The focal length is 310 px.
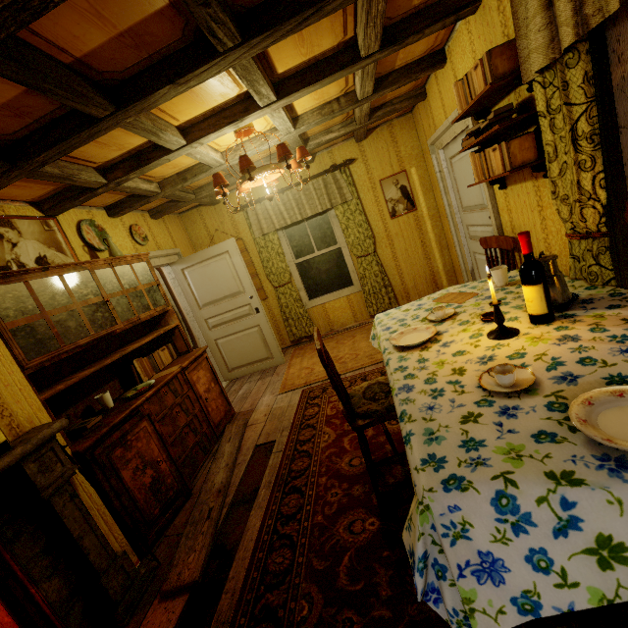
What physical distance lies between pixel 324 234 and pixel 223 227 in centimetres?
176

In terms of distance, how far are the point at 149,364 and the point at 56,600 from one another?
6.42 ft

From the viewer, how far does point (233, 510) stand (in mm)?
2432

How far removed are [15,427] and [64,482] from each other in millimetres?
424

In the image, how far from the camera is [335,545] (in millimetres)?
1825

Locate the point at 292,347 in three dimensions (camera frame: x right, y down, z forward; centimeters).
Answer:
(-39, 62, 579)

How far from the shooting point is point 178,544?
2283mm

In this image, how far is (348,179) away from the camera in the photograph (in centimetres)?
490

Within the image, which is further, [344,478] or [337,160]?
[337,160]

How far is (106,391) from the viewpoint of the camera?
9.66 feet

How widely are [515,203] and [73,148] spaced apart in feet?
11.1

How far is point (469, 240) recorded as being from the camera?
166 inches

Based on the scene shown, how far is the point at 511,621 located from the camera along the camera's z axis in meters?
0.83

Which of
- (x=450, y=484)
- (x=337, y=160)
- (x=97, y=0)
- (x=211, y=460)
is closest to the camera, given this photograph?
(x=450, y=484)

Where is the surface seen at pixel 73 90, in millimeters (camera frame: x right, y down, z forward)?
(-1250, -1158, 1629)

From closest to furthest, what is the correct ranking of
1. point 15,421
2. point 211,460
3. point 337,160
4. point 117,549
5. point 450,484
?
point 450,484 < point 15,421 < point 117,549 < point 211,460 < point 337,160

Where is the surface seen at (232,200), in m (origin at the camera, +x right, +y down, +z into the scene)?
(-1.38, -1.91, 5.30)

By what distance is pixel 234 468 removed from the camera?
2904 mm

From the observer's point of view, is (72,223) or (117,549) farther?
(72,223)

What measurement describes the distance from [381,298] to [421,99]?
2.82 m

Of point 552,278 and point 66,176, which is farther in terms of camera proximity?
point 66,176

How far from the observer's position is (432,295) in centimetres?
271

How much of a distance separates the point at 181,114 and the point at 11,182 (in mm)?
1294
